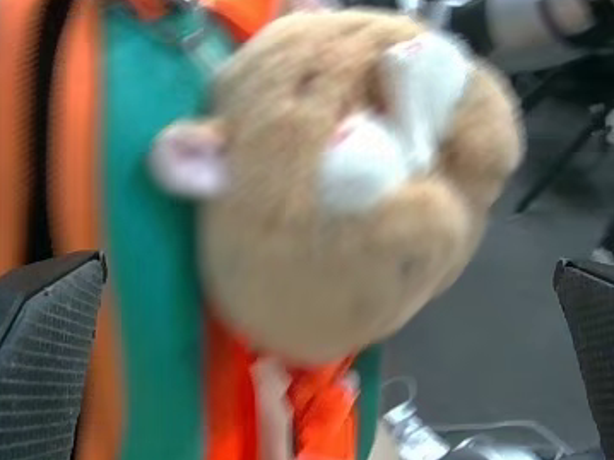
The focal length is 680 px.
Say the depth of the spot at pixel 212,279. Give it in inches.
Approx. 6.0 in.
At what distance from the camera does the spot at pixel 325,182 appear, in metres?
Approx. 0.142 m.
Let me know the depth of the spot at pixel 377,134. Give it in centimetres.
Approx. 14.8 cm.
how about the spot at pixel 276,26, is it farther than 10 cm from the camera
Yes.
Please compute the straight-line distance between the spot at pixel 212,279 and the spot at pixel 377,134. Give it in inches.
Approx. 1.9 in.
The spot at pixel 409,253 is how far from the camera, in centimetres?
Approx. 14.9 cm.
